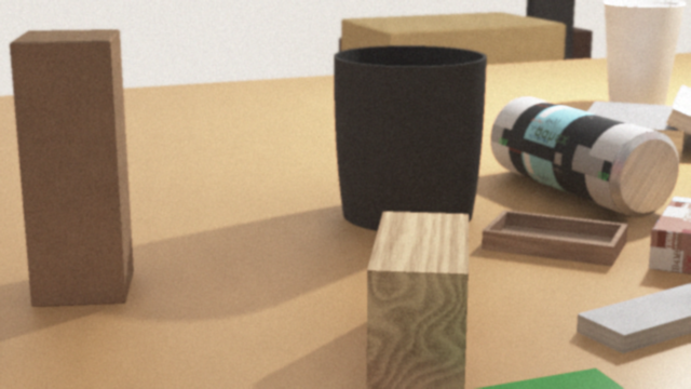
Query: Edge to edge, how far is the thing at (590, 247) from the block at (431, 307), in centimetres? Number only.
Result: 9.7
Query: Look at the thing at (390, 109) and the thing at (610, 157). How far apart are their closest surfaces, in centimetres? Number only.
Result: 5.4
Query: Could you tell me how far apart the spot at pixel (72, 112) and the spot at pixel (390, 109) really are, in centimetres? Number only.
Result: 18.4
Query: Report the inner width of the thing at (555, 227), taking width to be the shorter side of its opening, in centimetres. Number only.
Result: 3.8
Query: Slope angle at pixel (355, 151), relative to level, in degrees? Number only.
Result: 87
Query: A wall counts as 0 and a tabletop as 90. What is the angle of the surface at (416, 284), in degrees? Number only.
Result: 0
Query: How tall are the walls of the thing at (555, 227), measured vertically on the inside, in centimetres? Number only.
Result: 0.8
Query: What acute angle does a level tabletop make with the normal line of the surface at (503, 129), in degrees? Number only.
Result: 19
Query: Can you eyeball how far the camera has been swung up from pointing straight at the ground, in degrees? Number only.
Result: 75
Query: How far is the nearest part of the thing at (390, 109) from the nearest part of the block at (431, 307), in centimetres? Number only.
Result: 11.8
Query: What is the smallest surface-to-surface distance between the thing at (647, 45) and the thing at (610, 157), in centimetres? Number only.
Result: 20.2
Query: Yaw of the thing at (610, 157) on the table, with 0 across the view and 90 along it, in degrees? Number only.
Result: 64
